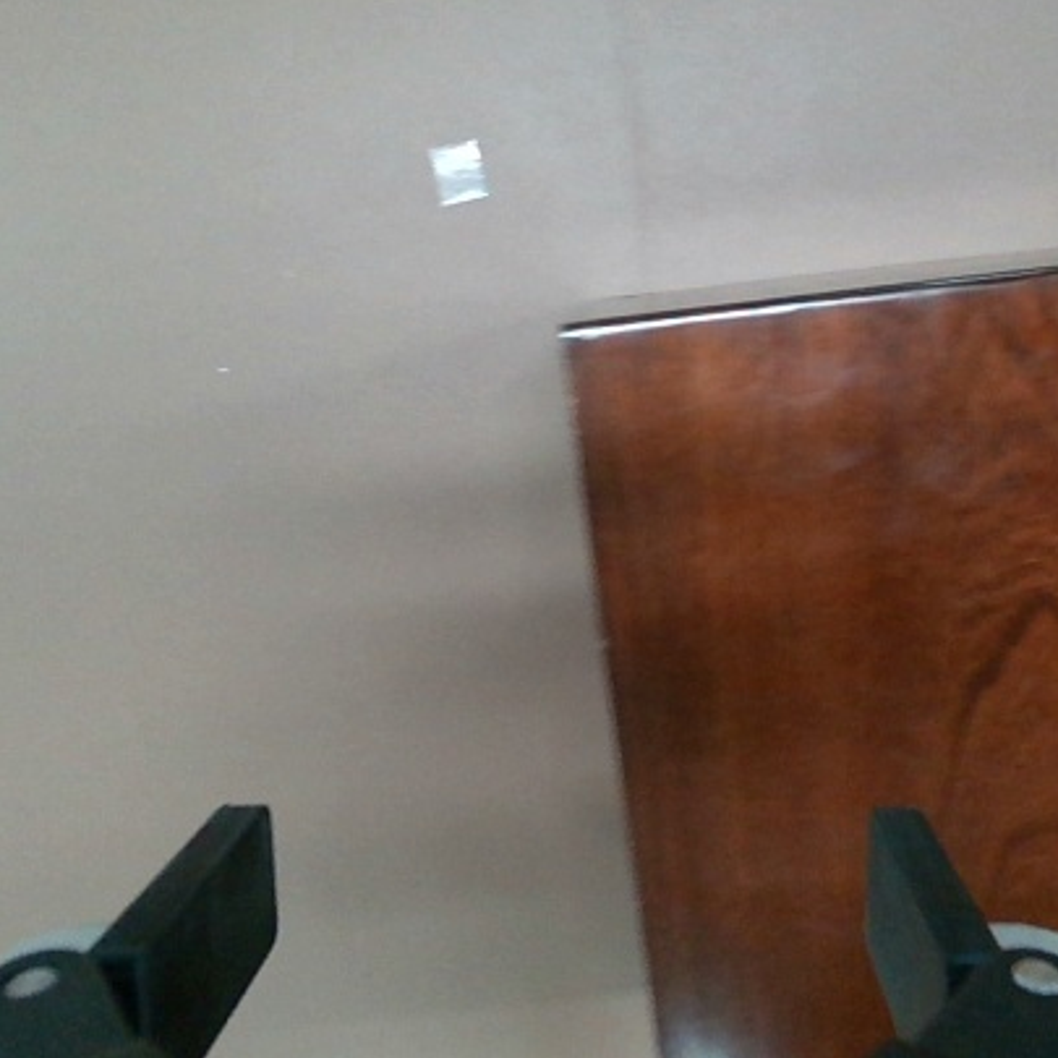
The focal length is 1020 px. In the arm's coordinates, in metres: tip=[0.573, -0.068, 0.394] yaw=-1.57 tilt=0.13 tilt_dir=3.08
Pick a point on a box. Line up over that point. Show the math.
Box: pixel (965, 636)
Where the gripper would land: (606, 525)
Offset right in the image ≈ 0.126 m
Offset up in the image ≈ -0.043 m
Image right, in the arm's axes = (cos(yaw), sin(yaw)) = (cos(-1.57), sin(-1.57)) = (0.001, -1.000)
Image up, in the arm's axes = (-sin(yaw), cos(yaw)) = (1.000, 0.001)
Move = offset right × image right + offset up × image up = 0.126 × (0.001, -1.000) + (-0.043) × (1.000, 0.001) = (-0.043, -0.126) m
Target = tip + move = (0.573, -0.068) + (-0.043, -0.126) = (0.530, -0.194) m
Length of the move = √((-0.043)² + (-0.126)²) = 0.133 m
Lined up already (within 0.02 m)? 0.133 ≥ 0.02, so no
